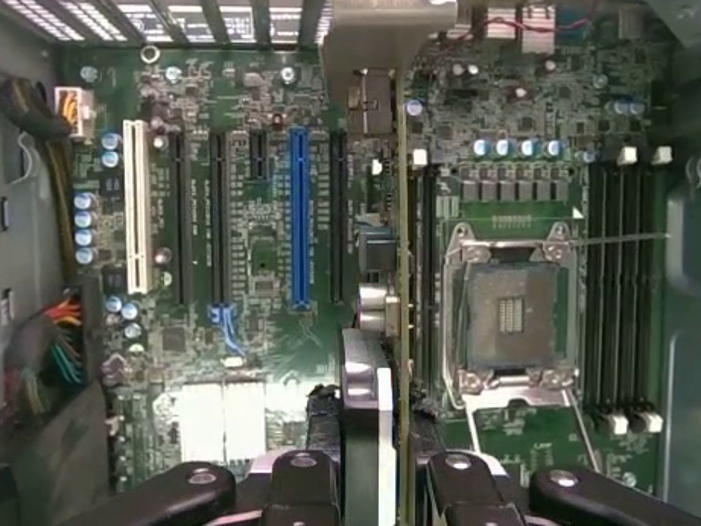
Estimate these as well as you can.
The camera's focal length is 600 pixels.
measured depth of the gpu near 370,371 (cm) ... 13.7
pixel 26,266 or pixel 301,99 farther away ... pixel 301,99
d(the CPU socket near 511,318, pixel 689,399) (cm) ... 10.5
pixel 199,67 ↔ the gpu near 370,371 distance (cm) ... 22.2
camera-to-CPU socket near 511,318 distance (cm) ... 33.5
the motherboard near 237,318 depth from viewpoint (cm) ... 31.8
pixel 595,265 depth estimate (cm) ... 33.2
